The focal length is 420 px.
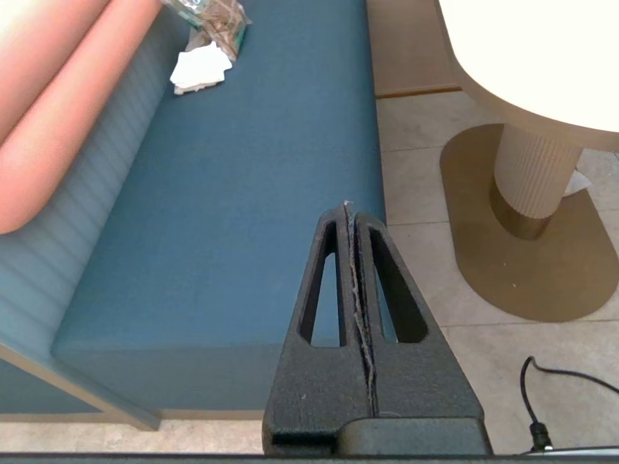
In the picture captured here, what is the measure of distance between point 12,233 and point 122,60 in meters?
0.419

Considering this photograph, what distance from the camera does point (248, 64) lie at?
1.061 m

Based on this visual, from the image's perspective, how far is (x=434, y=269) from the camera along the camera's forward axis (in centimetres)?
113.9

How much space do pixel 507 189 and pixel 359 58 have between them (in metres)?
0.504

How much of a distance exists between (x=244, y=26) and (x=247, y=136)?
46.7cm

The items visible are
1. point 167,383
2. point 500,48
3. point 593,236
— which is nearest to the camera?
point 500,48

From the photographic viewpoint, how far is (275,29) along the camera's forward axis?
45.47 inches

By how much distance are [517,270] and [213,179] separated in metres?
0.806

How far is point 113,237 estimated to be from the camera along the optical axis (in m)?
0.763

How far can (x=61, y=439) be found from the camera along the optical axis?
1001 millimetres

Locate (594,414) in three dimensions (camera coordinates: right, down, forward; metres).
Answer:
(0.597, 0.383, 0.870)

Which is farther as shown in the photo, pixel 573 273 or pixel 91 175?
pixel 573 273

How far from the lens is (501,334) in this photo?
3.285 feet

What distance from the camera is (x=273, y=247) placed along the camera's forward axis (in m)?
0.688

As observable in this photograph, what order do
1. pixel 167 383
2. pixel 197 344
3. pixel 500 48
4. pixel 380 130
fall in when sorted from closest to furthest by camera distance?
pixel 500 48 < pixel 197 344 < pixel 167 383 < pixel 380 130

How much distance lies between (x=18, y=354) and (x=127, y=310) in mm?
150

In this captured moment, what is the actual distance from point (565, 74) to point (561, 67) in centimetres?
1.2

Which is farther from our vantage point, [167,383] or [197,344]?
[167,383]

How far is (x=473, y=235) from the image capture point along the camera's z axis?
118.3 centimetres

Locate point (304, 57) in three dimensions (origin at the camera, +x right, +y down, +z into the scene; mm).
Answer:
(-12, -427, 1035)

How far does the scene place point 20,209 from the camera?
0.578 metres

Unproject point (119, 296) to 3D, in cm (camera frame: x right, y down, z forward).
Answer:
(-30.4, 10.3, 67.4)

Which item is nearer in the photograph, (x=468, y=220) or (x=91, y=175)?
(x=91, y=175)
